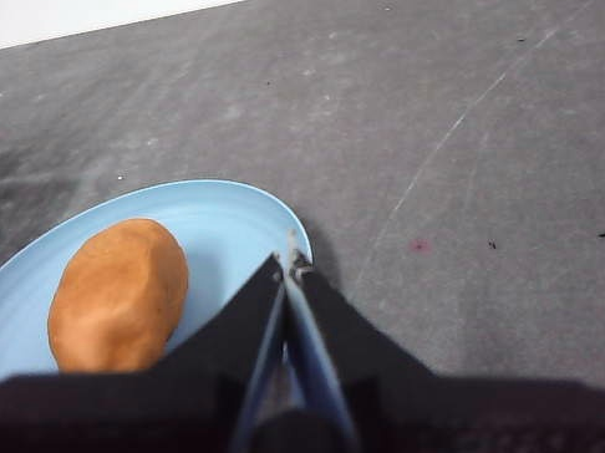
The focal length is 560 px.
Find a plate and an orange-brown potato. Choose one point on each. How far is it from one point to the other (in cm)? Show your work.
Plate: at (229, 224), depth ≈ 35.1 cm
Orange-brown potato: at (121, 293), depth ≈ 24.9 cm
Offset across the image ≈ 4.1 cm
Depth offset = 35.1 − 24.9 = 10.2 cm
Straight-line distance = √(offset across the image² + depth offset²) = √(4.1² + 10.2²) = 11.0 cm
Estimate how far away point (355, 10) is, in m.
0.64
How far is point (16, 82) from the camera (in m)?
0.72
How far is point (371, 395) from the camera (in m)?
0.06
